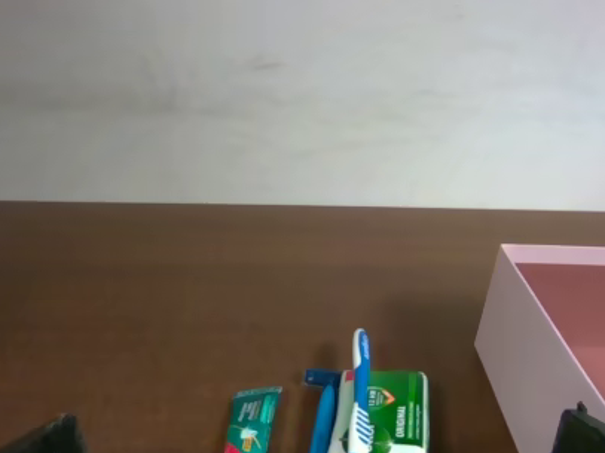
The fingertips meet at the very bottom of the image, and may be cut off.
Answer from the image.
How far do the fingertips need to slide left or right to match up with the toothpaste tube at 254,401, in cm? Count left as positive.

4.4

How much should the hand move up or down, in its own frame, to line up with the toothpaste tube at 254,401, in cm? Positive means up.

-14.2

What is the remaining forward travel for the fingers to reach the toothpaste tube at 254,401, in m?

0.172

